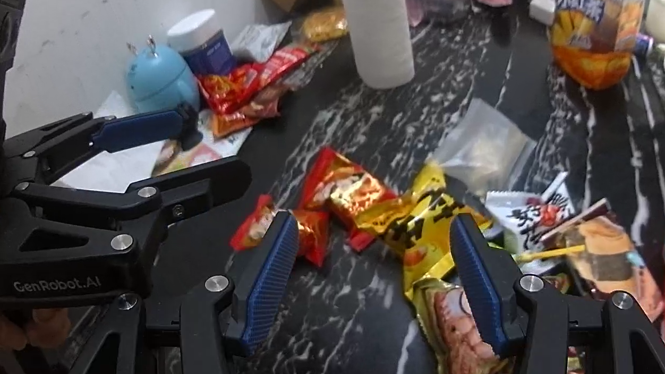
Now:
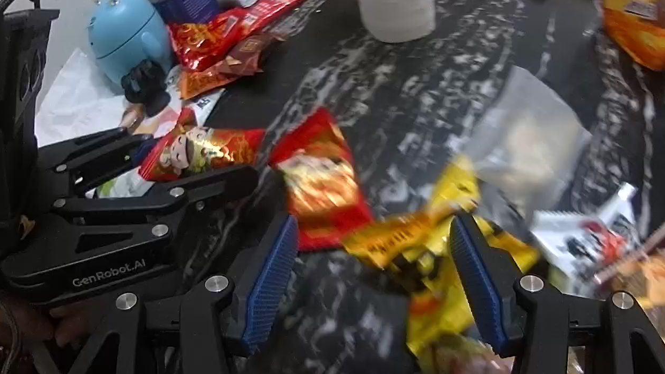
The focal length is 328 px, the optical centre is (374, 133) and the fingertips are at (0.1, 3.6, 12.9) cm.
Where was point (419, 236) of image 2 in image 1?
[407, 211]
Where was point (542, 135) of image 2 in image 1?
[492, 144]
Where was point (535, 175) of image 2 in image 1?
[488, 170]
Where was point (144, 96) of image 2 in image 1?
[180, 133]
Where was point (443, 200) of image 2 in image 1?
[420, 187]
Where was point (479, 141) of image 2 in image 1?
[445, 149]
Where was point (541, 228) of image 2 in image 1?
[492, 202]
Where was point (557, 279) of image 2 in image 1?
[509, 238]
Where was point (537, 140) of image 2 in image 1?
[488, 147]
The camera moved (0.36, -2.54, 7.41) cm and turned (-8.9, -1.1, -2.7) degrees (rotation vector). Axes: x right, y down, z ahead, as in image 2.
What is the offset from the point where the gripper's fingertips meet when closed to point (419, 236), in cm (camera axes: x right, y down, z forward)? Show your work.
In image 1: (407, 211)
Lens distortion: small
With the camera's turn undone = (407, 211) rotated by (8.9, 1.1, 2.7) degrees = (410, 160)
Shift in y = 160 - 236 = -76 px
Pixels from centre = 160 - 133 = 27 px
Depth = (focal length * move down - pixels from centre * move ahead) / shift = (328 * (-2.54) - 27 * 7.41) / (-76) = (-833.12 - 200.07) / (-76) = -1033.19 / (-76) = 13.6 cm
Right of the camera ≈ 2.0 cm
Down from the camera ≈ 4.5 cm
From the fingertips = (right, down, depth) - fingertips = (2.0, 4.5, 13.6) - (0.1, 3.6, 12.9) = (1.9, 0.9, 0.7) cm
Would the fingertips close on that exact spot? yes
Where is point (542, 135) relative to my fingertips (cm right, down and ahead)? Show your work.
In image 1: (492, 144)
Lens distortion: too large to triangulate
Depth by eye ≈ 15.4 cm
Right of the camera ≈ 8.7 cm
Down from the camera ≈ 0.1 cm
From the fingertips = (right, down, depth) - fingertips = (8.7, 0.1, 15.4) - (0.1, 3.6, 12.9) = (8.6, -3.5, 2.5) cm
Would the fingertips close on that exact spot? no
